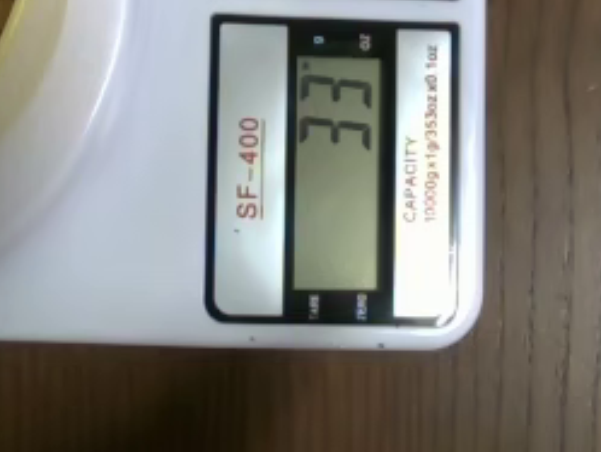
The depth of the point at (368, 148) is 0.176 meters.
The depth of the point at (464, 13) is 0.179 meters.
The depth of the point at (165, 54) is 0.174 meters.
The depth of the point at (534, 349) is 0.189 meters.
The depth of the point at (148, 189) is 0.173 meters.
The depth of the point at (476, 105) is 0.178 meters.
